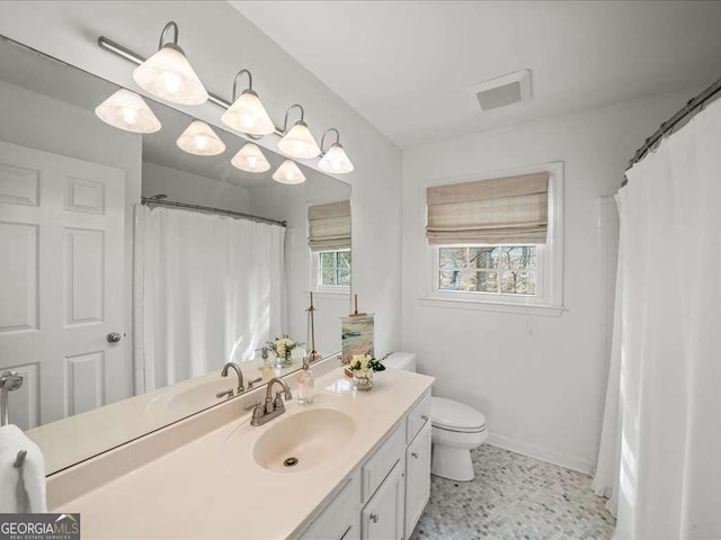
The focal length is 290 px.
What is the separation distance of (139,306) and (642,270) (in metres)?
2.08

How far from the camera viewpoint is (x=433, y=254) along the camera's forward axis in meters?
2.55

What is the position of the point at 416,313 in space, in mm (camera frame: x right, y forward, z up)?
(490, 2580, -381)

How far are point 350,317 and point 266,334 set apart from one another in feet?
1.91

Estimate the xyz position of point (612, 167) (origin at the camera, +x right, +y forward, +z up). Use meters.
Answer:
(1.63, 1.90, 0.67)

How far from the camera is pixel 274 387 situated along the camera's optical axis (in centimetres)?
133

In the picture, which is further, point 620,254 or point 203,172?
point 620,254

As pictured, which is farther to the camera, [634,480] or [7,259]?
[634,480]

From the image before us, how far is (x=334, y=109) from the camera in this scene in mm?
1815

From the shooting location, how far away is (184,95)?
3.00 ft

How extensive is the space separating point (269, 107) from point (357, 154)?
2.50 feet

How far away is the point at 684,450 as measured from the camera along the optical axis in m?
0.98

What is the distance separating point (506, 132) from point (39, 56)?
97.2 inches

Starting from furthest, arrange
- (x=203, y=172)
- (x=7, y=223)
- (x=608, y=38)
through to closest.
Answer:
(x=608, y=38) → (x=203, y=172) → (x=7, y=223)

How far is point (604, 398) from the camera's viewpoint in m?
1.92

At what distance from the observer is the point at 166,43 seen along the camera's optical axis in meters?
0.90

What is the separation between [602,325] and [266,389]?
210 centimetres

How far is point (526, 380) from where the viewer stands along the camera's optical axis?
2160 millimetres

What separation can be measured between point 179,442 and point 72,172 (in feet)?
2.85

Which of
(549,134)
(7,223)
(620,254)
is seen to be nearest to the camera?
(7,223)

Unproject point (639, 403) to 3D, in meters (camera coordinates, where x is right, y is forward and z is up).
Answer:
(1.17, 1.24, -0.56)

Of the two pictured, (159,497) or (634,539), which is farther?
(634,539)

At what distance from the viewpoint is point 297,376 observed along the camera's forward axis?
1340 millimetres
